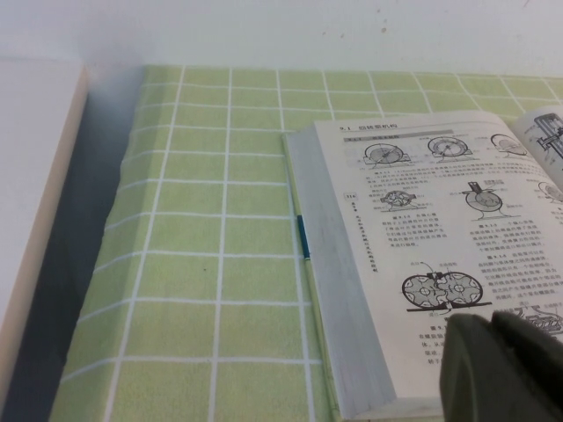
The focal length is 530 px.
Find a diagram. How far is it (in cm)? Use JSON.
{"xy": [449, 149], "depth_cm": 42.2}
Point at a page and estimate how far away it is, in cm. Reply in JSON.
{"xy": [538, 129], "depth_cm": 45.5}
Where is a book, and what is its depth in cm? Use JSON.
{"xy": [431, 213], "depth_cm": 36.1}
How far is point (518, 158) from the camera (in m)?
0.41
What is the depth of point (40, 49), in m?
0.56
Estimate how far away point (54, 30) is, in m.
0.55
